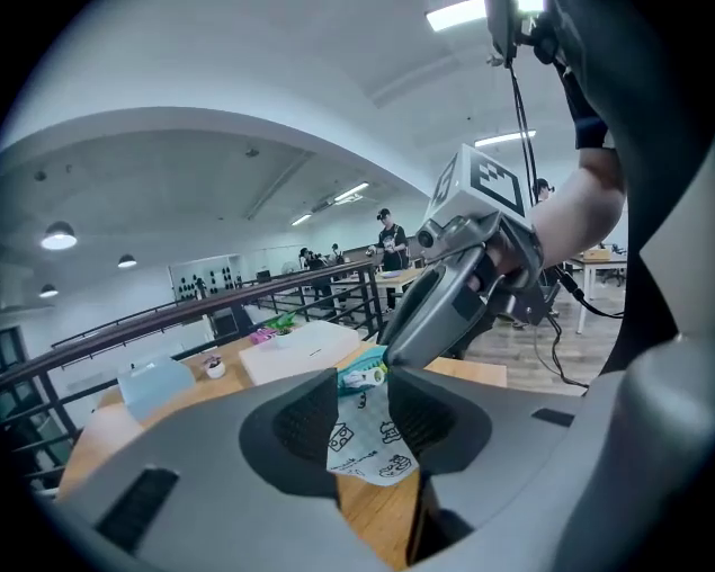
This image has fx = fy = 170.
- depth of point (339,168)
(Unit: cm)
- It's roughly 373.6 cm from the lens.
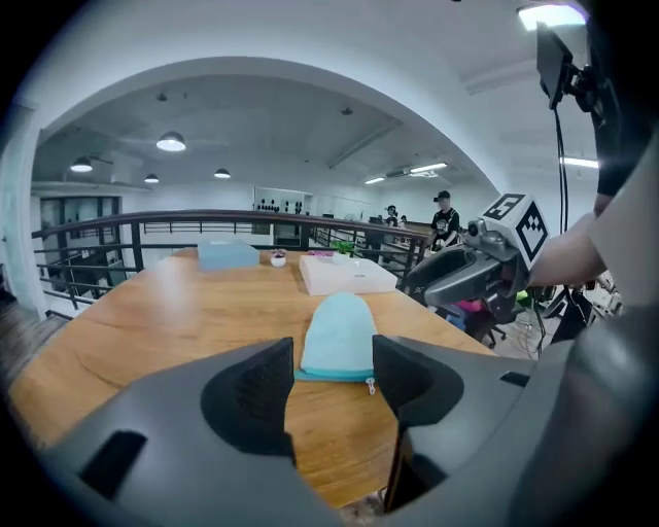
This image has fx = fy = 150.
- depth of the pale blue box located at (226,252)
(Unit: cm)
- It's roughly 55.5 cm from the lens.
